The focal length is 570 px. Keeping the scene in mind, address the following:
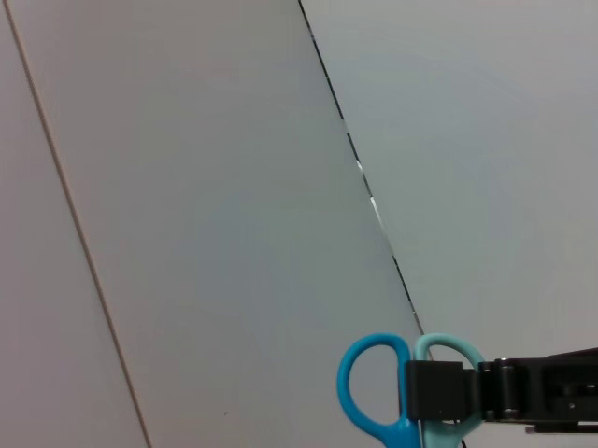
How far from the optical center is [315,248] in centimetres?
65.2

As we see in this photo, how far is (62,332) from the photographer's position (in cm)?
42.7

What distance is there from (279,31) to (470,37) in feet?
0.770

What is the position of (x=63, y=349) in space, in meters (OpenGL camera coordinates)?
(-0.169, -0.091, -0.424)

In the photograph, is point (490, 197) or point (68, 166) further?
point (490, 197)

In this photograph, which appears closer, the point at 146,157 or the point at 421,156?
the point at 146,157

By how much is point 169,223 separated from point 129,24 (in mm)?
205

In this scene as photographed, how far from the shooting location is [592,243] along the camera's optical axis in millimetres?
609

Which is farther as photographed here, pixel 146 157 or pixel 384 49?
pixel 384 49

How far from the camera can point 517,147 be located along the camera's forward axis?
0.640 m

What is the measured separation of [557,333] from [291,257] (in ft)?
1.025

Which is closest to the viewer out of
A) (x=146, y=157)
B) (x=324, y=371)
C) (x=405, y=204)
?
(x=146, y=157)

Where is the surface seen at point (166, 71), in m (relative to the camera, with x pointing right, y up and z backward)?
(-0.127, 0.157, -0.578)

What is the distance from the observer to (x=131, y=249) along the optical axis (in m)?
0.487

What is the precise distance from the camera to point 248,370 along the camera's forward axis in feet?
1.750

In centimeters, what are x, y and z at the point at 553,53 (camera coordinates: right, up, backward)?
(27.5, 18.3, -60.5)

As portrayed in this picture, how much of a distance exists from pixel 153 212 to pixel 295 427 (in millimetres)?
247

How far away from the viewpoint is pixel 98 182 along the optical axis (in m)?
0.487

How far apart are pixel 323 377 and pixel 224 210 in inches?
8.03

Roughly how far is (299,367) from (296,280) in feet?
0.301

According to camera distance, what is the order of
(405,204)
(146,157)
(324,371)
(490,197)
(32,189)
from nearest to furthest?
1. (32,189)
2. (146,157)
3. (324,371)
4. (490,197)
5. (405,204)

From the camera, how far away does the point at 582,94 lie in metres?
0.595

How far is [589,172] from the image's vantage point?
0.601 m
